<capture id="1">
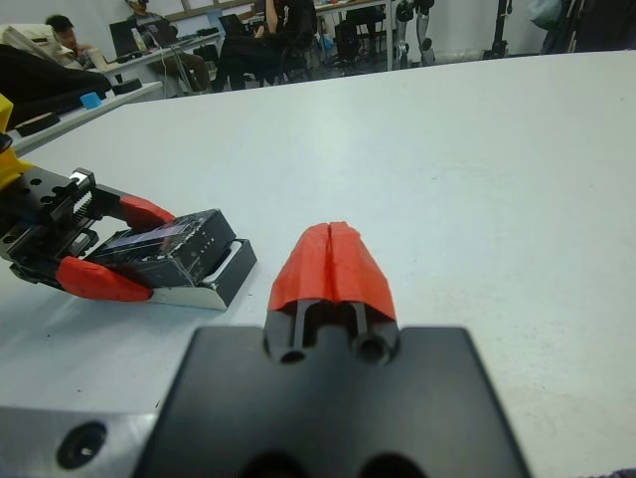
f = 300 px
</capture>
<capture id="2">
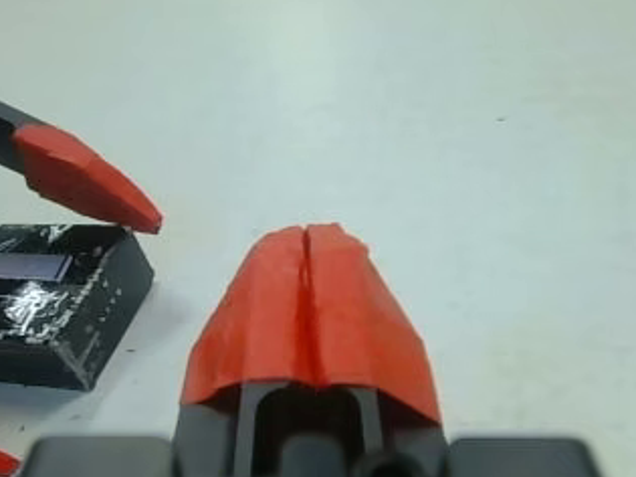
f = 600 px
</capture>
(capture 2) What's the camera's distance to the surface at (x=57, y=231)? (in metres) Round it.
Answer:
0.21 m
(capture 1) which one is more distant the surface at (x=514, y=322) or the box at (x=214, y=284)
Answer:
the box at (x=214, y=284)
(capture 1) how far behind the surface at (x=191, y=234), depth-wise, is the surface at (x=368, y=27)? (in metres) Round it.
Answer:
2.91 m
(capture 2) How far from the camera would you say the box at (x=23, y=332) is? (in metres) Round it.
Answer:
0.18 m
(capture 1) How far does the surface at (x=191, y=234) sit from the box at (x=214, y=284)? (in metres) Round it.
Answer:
0.03 m
